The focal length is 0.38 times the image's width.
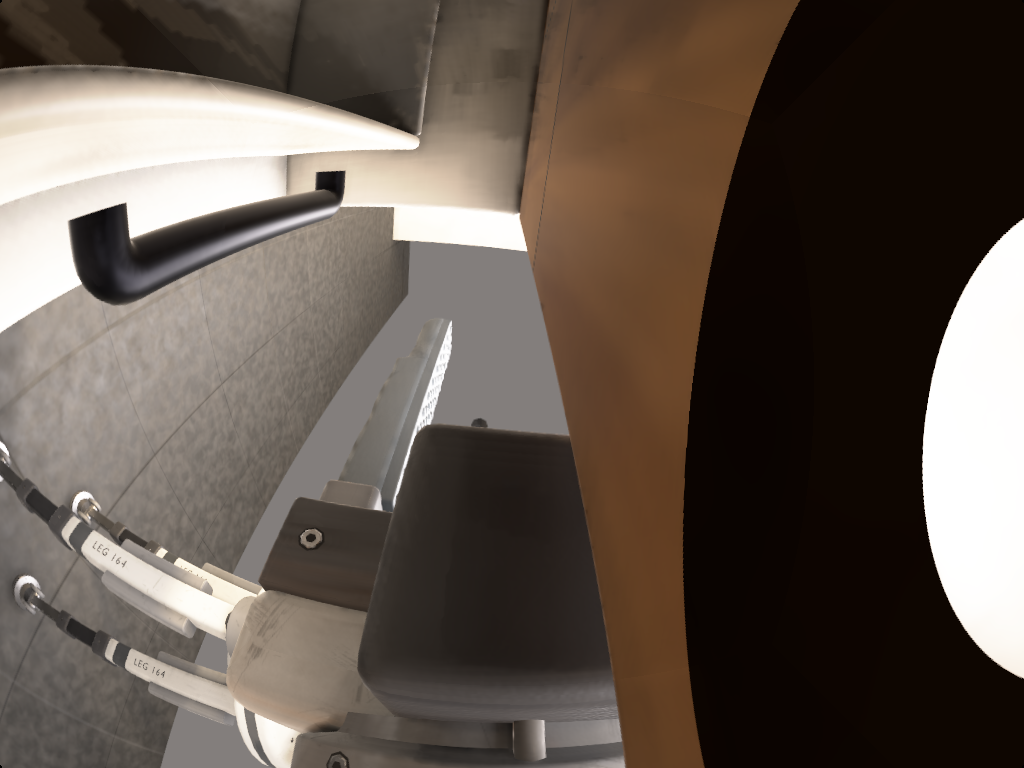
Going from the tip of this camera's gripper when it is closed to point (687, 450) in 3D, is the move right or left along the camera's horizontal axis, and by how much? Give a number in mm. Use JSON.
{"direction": "right", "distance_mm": 18}

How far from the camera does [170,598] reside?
0.30 m

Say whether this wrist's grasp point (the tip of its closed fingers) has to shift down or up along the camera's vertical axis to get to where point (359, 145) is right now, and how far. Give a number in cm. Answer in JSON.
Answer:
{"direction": "up", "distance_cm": 9.0}

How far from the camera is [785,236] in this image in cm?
2.0

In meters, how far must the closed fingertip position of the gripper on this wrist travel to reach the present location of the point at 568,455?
0.12

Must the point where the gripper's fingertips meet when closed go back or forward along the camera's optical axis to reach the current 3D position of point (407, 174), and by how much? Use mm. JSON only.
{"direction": "forward", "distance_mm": 45}

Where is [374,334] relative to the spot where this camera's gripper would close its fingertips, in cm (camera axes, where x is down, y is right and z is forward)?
(-44.1, -127.3, 322.7)

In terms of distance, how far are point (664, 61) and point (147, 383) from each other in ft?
4.60

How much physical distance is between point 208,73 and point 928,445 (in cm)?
176.2

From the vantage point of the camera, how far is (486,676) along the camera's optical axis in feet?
0.08

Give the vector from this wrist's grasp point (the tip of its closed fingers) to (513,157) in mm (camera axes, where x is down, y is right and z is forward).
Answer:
(-122, 3, 42)

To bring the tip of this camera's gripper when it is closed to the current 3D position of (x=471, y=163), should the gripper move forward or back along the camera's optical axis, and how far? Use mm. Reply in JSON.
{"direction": "forward", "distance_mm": 43}

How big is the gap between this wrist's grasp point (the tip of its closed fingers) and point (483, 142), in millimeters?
136

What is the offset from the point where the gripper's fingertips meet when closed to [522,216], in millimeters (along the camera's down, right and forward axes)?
(-73, 8, 28)

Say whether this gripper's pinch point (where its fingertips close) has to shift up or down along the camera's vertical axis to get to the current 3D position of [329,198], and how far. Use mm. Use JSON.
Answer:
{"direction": "up", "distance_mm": 59}

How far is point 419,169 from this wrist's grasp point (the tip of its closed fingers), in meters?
0.14

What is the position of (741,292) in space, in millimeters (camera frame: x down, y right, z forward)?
(-7, 17, 25)

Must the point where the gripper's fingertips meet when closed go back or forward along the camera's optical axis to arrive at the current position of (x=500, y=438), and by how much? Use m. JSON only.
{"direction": "back", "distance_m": 0.118}

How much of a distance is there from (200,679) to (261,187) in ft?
2.26

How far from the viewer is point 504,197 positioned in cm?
22.3
